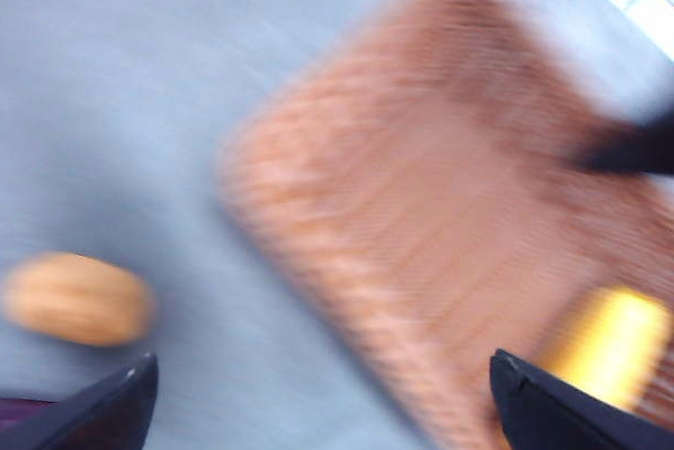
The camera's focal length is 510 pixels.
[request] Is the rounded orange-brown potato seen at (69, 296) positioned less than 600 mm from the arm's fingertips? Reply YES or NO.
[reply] YES
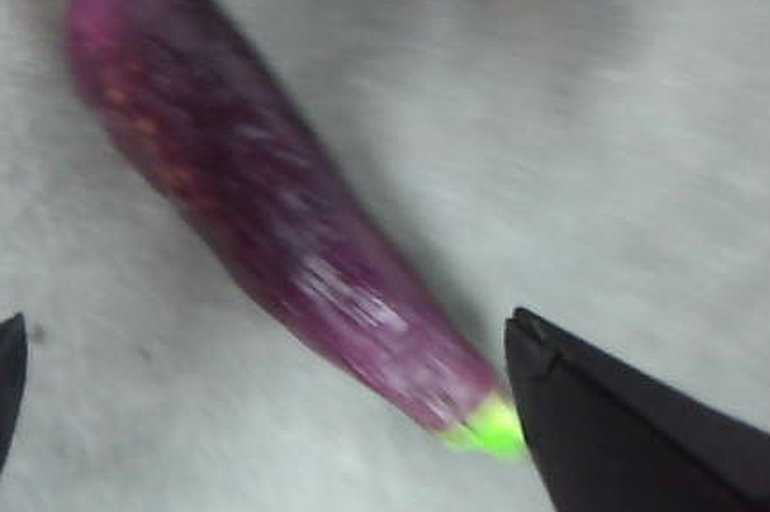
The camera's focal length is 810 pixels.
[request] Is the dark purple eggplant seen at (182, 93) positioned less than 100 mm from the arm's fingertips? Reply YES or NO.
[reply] YES
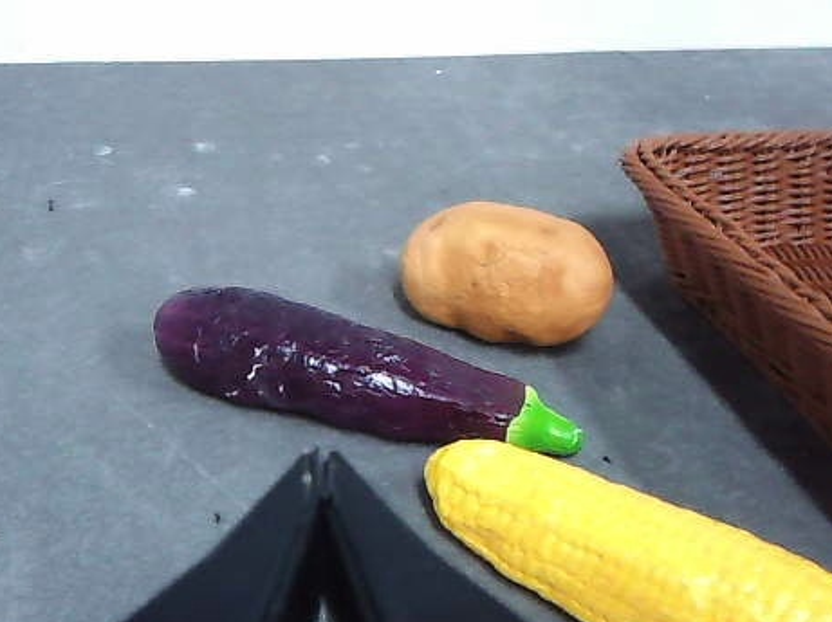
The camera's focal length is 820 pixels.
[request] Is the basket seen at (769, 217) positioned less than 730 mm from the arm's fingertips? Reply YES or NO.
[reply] YES
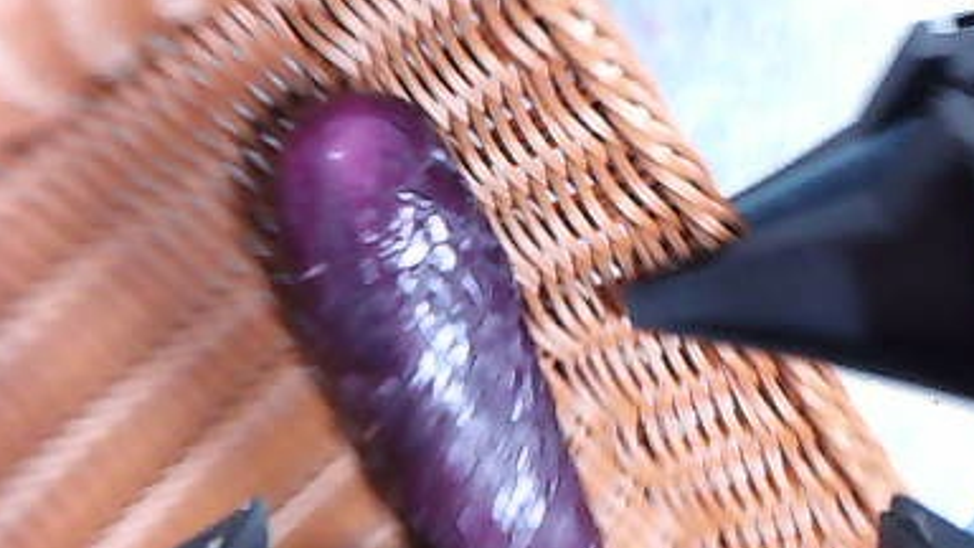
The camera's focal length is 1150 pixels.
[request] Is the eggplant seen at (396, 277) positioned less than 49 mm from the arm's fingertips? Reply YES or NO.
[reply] NO
